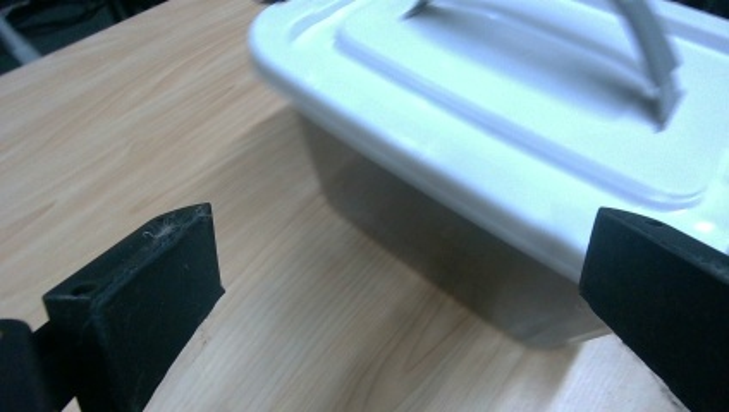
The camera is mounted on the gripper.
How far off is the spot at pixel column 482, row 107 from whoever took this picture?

155 millimeters.

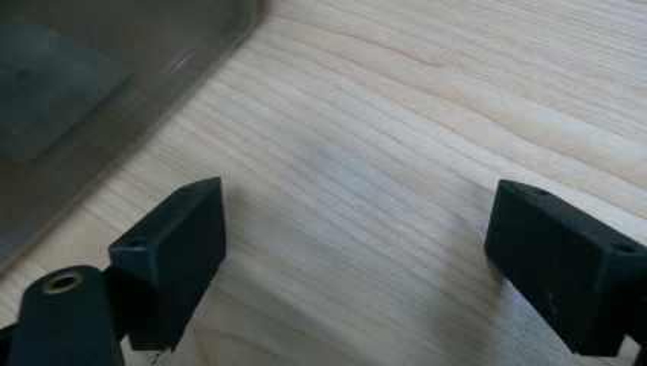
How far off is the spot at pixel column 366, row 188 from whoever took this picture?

111 millimeters.

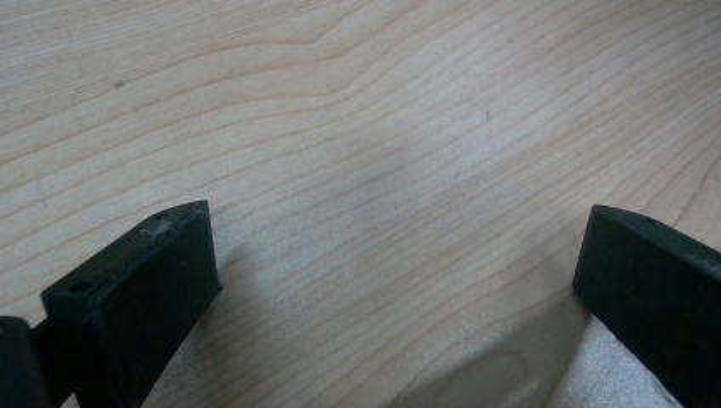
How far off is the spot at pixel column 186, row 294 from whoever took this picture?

73 millimeters.

